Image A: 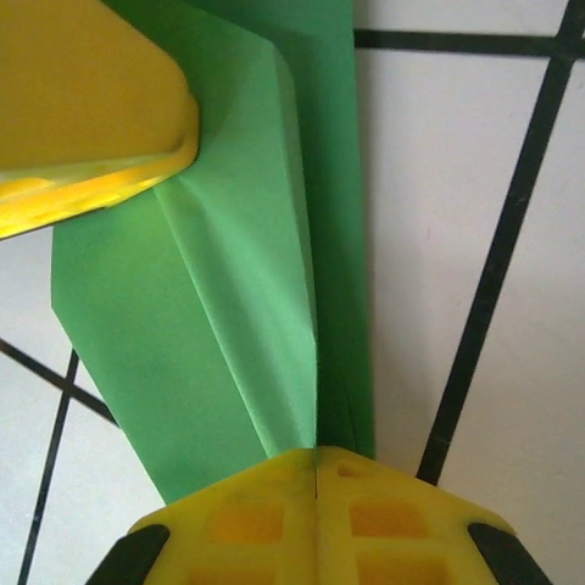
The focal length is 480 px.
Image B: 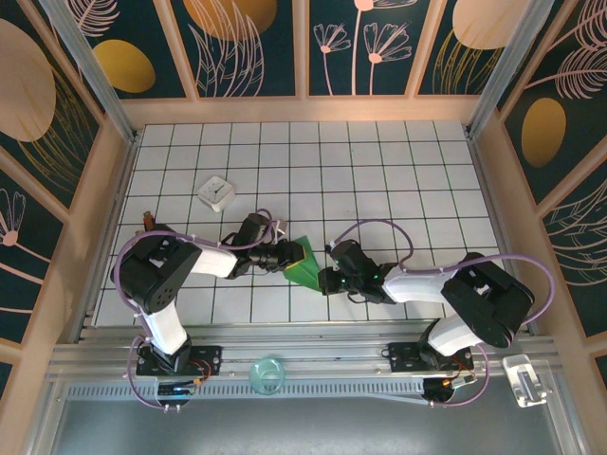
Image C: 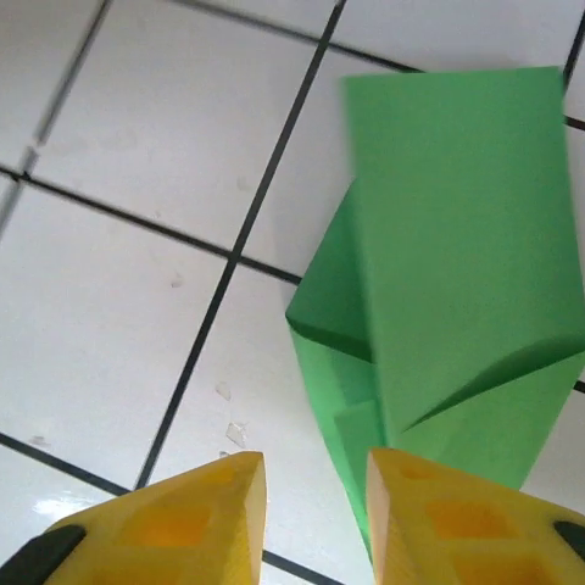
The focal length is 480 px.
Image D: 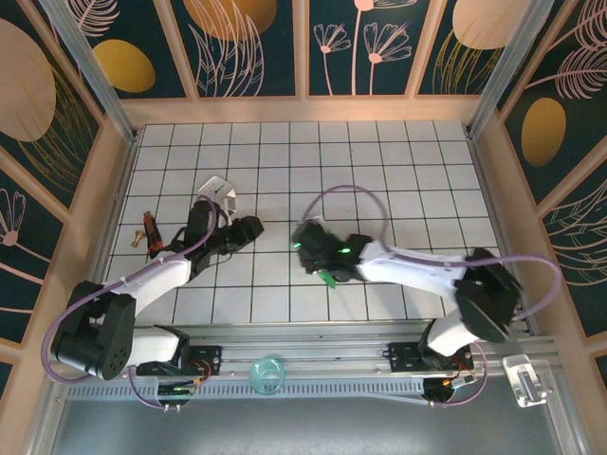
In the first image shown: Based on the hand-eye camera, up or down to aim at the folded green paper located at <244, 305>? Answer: up
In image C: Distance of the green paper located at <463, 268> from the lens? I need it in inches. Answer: about 6.8 inches
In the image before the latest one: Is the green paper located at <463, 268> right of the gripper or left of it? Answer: right
